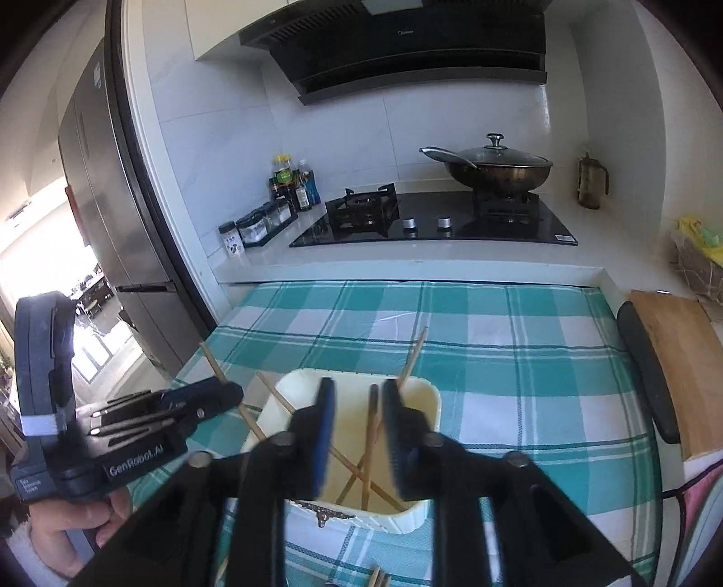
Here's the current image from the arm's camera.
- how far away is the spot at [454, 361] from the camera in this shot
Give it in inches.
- 15.6 in
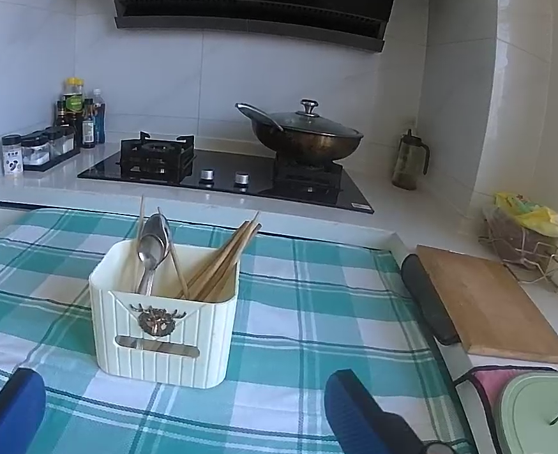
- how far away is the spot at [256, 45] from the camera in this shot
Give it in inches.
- 48.8 in
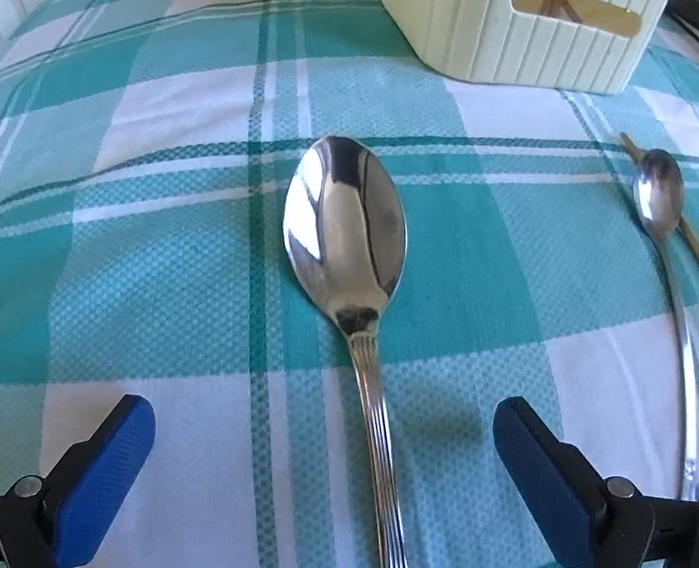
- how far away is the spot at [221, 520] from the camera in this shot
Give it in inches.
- 3.9 in
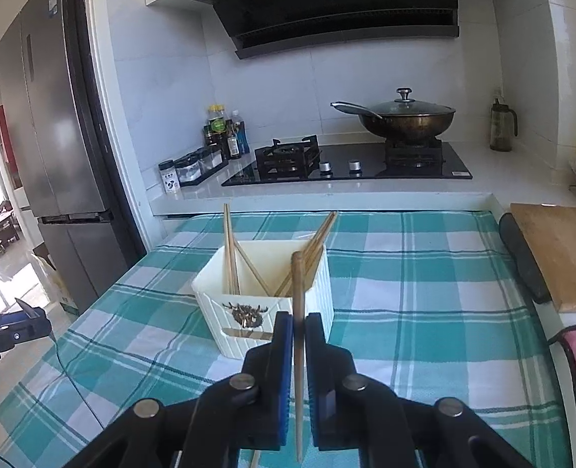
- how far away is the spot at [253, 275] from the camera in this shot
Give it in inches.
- 17.8 in
